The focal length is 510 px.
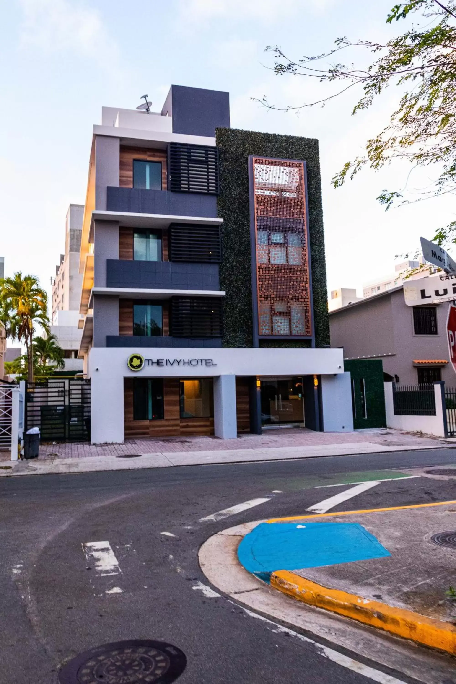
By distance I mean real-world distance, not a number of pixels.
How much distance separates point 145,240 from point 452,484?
59.6ft

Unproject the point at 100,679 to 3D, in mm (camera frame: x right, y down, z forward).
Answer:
(-934, 2475, 3750)

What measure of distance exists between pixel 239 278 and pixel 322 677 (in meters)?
22.2

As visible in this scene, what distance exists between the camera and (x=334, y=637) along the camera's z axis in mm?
4461

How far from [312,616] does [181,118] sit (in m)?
25.2

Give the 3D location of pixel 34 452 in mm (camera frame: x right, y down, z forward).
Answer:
(-6729, 3842, 17781)

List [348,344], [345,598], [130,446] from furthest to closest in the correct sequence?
[348,344]
[130,446]
[345,598]

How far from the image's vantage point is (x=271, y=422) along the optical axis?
1077 inches

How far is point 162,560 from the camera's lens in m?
6.70

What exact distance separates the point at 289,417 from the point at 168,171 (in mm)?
14118

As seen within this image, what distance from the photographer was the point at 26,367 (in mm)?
53031

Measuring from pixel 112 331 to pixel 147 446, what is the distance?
5860 millimetres

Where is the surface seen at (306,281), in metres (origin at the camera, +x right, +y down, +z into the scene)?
(3.97, -3.07, 25.92)

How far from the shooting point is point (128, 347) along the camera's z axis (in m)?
23.3

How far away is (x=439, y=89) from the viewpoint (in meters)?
7.66

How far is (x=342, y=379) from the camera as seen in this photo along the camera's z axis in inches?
1022

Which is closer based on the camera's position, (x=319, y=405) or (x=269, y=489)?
(x=269, y=489)

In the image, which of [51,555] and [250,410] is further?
[250,410]

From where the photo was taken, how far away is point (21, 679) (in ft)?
12.4

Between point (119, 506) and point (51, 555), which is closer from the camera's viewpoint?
point (51, 555)

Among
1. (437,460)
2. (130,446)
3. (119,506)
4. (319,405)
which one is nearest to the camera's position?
(119,506)

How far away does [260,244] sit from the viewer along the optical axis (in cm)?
2556

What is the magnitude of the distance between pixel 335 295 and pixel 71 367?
36.8 meters
